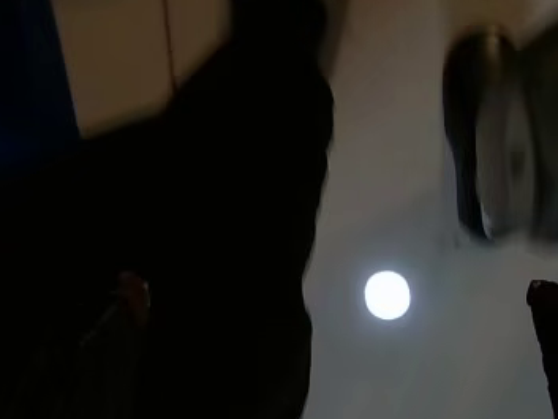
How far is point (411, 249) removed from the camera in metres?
0.639

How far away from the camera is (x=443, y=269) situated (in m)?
0.643

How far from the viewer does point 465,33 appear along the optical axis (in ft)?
1.857

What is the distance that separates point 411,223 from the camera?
2.066 feet

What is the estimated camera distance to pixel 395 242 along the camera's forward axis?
0.639m

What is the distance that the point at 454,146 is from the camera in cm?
57.1

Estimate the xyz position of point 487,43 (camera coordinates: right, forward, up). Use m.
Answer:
(0.179, 0.540, 0.142)

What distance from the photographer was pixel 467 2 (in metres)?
0.561

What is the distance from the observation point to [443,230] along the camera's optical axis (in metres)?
0.628

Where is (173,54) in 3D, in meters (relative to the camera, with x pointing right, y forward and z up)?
(-0.100, 0.605, 0.147)

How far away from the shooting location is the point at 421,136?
600 mm
